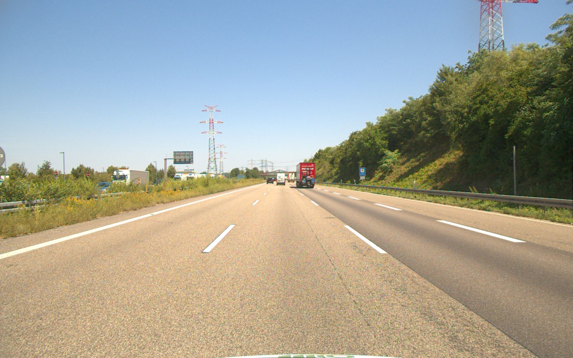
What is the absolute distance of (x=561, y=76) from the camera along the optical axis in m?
24.8

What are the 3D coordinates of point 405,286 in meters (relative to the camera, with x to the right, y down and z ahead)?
(1.66, 1.53, 6.98)

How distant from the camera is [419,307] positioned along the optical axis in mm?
5803

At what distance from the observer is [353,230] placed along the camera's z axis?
14.2 metres

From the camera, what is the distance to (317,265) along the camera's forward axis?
339 inches

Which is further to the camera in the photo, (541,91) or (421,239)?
(541,91)

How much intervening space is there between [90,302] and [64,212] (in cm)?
1190

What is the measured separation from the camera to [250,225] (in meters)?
15.6

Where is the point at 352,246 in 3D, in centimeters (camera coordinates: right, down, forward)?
(138, 152, 1087)

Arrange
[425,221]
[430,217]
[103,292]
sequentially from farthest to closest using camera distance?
[430,217] → [425,221] → [103,292]

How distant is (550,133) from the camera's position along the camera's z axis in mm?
24611

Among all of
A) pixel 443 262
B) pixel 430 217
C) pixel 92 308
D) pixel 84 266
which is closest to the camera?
pixel 92 308

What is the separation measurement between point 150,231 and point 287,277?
740 centimetres

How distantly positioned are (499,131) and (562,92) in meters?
6.96

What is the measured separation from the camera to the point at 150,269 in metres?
8.03

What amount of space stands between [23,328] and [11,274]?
308cm

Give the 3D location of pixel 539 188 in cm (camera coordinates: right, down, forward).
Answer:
(1233, 61, 2395)

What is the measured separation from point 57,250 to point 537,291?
891 centimetres

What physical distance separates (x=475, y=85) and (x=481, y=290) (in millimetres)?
39834

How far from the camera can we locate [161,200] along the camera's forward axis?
27877 mm

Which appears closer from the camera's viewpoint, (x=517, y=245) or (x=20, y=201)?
(x=517, y=245)

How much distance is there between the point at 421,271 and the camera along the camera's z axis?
7.94m

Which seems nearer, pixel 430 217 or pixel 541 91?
pixel 430 217
